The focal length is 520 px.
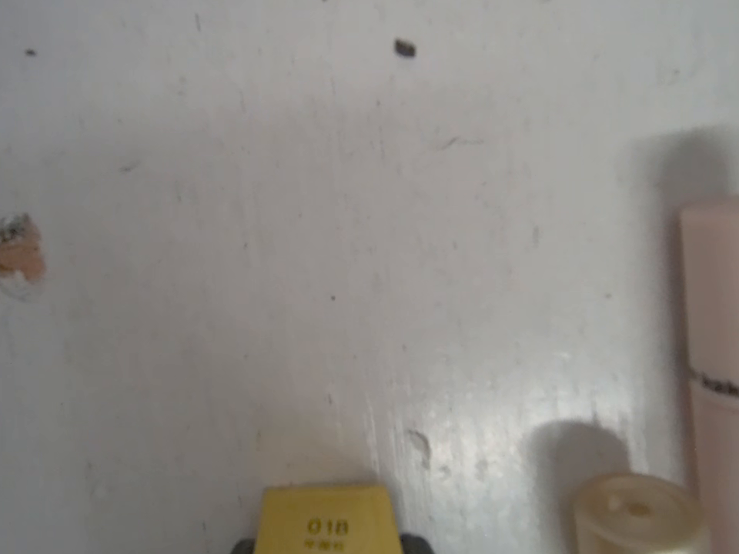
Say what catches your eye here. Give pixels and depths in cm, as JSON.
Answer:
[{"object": "gold-and-black lipstick", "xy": [324, 529], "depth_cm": 8.8}]

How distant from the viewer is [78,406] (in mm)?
86

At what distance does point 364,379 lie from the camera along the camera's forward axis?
0.095 meters

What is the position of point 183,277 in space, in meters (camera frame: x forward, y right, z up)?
(0.085, -0.032, 0.000)

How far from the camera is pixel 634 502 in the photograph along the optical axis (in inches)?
4.08

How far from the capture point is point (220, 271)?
0.283 feet

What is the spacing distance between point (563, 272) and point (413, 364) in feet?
0.102

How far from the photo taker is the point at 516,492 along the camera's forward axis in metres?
0.105

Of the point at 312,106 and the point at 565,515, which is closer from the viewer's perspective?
the point at 312,106

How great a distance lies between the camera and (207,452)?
0.092 metres

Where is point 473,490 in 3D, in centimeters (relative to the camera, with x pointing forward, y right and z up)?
(10.4, 1.9, -3.8)

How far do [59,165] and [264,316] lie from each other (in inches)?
1.62

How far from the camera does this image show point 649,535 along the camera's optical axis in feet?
0.319

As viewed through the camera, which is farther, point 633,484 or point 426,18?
point 633,484

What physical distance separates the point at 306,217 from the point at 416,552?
0.055 m

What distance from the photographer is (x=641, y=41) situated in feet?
0.303
